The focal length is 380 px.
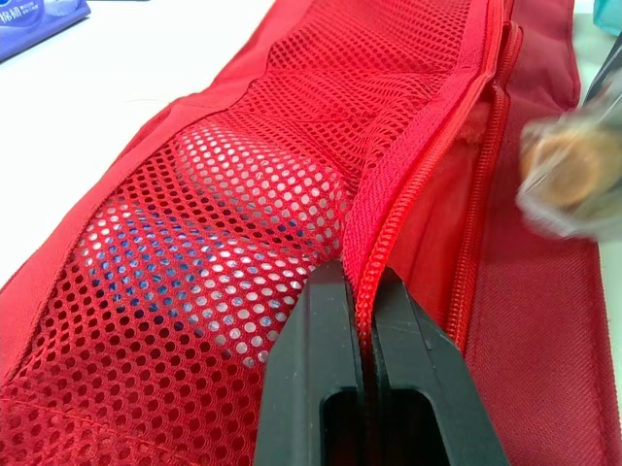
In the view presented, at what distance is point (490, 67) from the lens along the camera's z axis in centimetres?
13.2

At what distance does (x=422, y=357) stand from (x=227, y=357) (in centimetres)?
4.5

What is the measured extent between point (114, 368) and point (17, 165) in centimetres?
16.3

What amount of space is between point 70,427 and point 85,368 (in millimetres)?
12

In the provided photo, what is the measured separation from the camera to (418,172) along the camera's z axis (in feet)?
0.282

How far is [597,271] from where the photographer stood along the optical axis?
0.356 feet

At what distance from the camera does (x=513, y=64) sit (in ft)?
0.508

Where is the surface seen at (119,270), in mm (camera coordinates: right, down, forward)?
(-51, 9, 97)

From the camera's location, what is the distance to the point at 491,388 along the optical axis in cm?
9.0

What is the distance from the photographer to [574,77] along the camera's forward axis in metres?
0.166

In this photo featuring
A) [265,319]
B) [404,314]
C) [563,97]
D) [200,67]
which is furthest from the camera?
[200,67]

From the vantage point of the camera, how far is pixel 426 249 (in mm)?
106

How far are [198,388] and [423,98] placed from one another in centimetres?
10.9

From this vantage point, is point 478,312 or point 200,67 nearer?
point 478,312

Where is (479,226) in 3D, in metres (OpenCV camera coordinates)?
(0.050, -0.003, 0.115)

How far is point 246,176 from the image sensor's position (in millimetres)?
118

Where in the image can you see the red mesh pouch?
(292, 146)

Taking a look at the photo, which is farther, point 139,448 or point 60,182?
point 60,182
